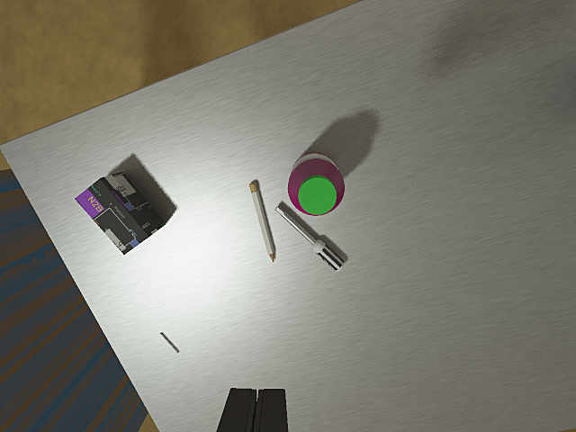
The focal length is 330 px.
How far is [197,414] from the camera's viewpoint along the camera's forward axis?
45.9cm

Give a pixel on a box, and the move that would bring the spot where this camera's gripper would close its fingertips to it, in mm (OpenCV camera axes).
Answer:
[120, 211], offset (-160, -70, 221)

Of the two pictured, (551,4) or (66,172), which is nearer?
(551,4)

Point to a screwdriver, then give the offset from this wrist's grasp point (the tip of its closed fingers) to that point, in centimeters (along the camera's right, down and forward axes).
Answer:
(316, 244), offset (4.2, -3.4, 25.3)

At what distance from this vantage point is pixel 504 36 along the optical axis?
0.313m

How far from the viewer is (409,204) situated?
363 mm

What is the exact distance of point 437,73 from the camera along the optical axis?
325mm

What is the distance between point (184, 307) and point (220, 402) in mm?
151

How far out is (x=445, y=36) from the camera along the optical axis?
31.6cm

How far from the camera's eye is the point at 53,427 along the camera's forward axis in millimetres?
546

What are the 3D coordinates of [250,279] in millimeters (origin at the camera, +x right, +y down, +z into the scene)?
(-45, 76, 397)

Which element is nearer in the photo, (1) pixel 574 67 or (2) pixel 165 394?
(1) pixel 574 67

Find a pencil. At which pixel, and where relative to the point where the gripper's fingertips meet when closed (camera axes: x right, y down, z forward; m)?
(262, 220), offset (-0.018, -0.061, 0.254)

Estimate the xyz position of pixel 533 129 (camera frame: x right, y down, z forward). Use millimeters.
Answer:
(249, -88, 335)

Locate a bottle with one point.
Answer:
(316, 184)

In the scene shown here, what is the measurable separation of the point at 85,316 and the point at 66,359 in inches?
3.64

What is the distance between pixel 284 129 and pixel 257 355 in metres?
0.285

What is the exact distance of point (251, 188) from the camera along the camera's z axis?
358 millimetres

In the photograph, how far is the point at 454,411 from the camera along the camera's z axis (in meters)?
0.437

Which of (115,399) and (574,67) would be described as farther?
(115,399)

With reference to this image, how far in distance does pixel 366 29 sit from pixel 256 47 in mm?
108
